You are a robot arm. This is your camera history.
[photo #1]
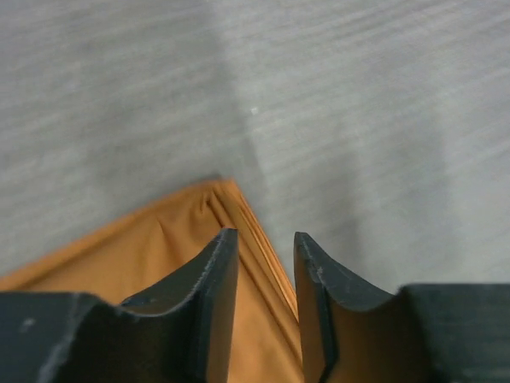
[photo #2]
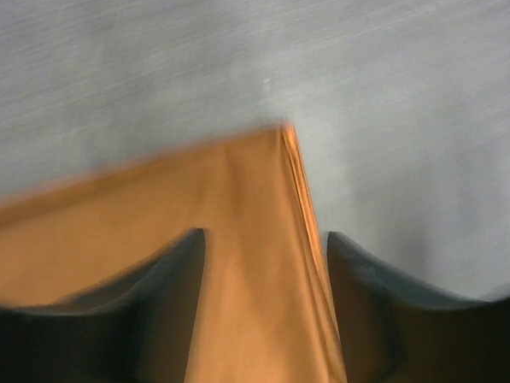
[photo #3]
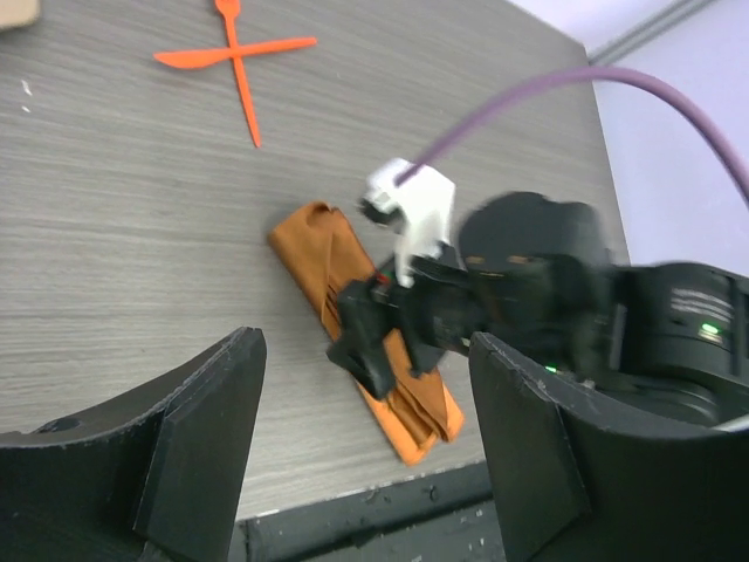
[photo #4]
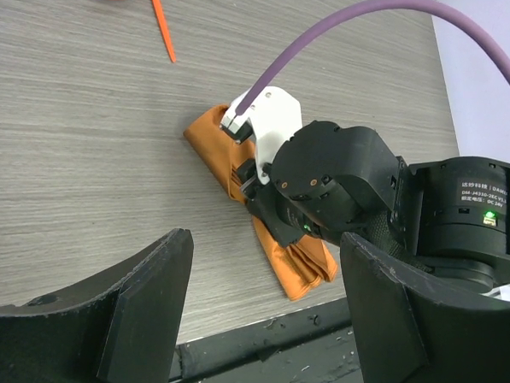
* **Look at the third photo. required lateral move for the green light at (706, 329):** right
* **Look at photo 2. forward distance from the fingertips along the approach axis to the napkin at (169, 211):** 4 centimeters
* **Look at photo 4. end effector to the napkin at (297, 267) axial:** 12 centimeters
